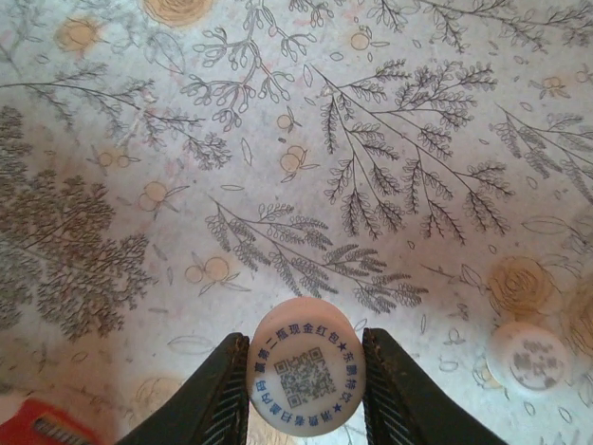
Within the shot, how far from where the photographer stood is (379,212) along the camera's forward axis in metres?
0.173

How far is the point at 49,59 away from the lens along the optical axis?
18.6 centimetres

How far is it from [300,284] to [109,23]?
0.533ft

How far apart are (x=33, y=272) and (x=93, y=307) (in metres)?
0.034

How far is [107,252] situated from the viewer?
0.174 metres

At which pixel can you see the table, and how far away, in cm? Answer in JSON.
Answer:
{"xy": [419, 136], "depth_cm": 17.6}

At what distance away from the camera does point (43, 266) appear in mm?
175

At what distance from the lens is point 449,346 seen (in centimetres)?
16.5

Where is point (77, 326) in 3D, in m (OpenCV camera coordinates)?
(-0.102, 0.049, 0.171)

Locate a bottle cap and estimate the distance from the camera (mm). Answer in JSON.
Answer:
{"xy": [305, 377], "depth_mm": 84}

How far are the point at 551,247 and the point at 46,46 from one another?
10.45 inches

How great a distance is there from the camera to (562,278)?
16.7 centimetres

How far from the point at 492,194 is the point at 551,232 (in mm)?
32

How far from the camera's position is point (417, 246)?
0.170 metres

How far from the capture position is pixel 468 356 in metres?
0.164

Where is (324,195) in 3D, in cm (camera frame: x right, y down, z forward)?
(1.3, -1.2, 17.4)
